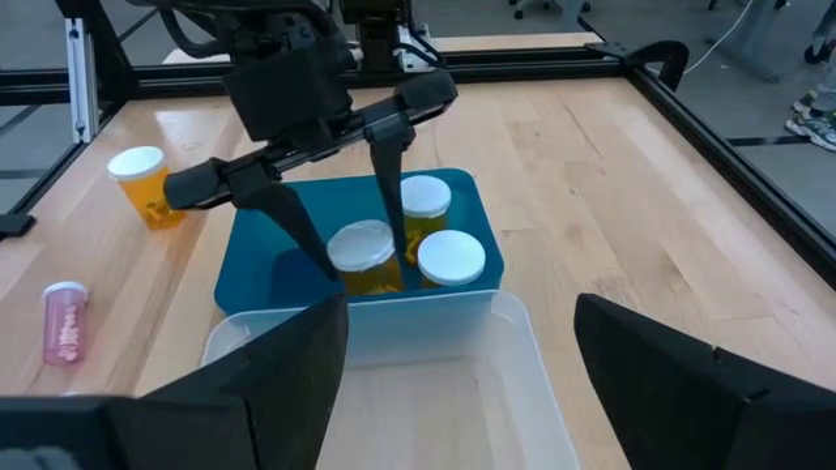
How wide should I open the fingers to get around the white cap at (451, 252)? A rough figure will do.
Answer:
roughly 4 cm
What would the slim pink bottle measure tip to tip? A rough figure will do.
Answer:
roughly 6 cm
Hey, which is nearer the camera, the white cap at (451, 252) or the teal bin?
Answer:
the white cap
